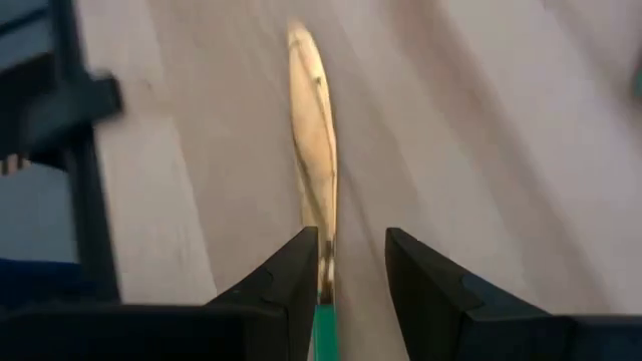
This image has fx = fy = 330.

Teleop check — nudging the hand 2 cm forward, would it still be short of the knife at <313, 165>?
Yes
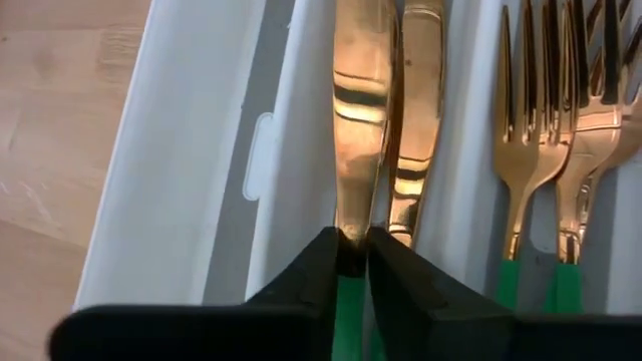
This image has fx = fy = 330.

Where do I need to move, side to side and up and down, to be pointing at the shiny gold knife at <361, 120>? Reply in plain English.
Adjust 0 cm to the right and 4 cm up.
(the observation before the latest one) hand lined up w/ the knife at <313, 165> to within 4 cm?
Yes
